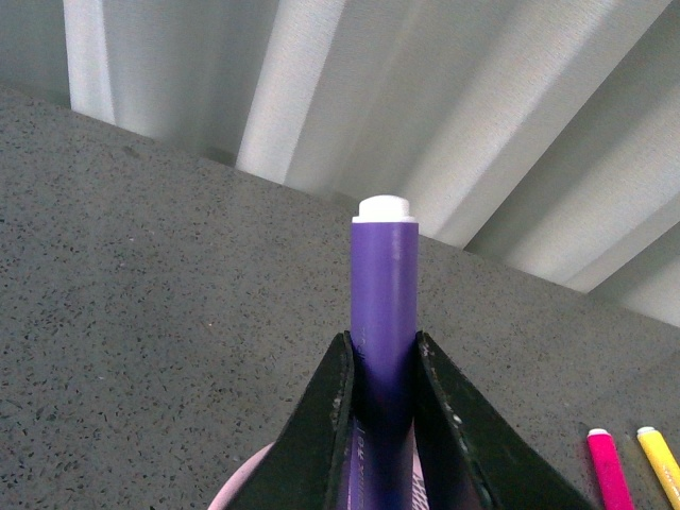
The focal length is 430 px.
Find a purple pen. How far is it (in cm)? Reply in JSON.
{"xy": [384, 227], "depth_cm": 8.8}
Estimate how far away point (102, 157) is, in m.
0.32
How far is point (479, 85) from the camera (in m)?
0.33
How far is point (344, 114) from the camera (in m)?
0.34
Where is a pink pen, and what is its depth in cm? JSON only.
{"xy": [600, 441], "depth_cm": 30.1}
